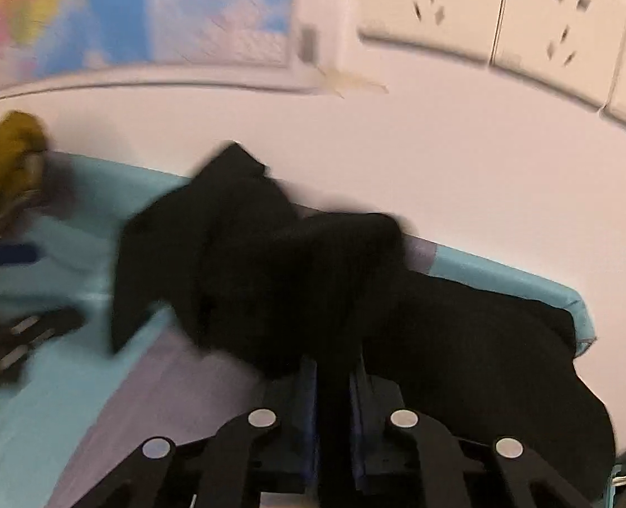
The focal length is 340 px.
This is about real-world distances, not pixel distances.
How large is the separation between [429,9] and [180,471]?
10.18 inches

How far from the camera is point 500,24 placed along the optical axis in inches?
6.33

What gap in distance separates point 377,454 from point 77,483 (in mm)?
169

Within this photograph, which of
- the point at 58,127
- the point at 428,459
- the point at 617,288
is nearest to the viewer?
the point at 428,459

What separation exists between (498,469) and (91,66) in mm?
439

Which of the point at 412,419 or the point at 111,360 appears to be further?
the point at 111,360

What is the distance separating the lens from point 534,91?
17.7 centimetres

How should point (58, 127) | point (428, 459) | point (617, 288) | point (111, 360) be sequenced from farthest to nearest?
point (58, 127)
point (617, 288)
point (111, 360)
point (428, 459)

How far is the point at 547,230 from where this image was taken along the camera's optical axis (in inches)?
8.82

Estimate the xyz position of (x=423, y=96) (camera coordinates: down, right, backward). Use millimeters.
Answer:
(-109, 75, -210)

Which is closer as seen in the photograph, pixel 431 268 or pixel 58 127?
pixel 431 268

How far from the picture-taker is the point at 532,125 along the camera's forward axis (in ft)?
0.624

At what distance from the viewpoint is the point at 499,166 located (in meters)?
0.216

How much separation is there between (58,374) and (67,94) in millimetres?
335

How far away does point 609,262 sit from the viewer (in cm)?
21.1

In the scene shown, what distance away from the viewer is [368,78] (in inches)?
8.53

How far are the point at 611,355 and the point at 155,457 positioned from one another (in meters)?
0.405

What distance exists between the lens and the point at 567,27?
140 mm

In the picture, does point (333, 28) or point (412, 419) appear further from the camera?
point (333, 28)

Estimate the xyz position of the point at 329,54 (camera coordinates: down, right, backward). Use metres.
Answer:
(-0.141, 0.010, -0.215)

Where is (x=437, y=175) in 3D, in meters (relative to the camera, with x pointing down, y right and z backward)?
(-0.059, 0.091, -0.238)

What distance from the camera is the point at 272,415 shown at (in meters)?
0.080

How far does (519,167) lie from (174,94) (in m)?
0.291
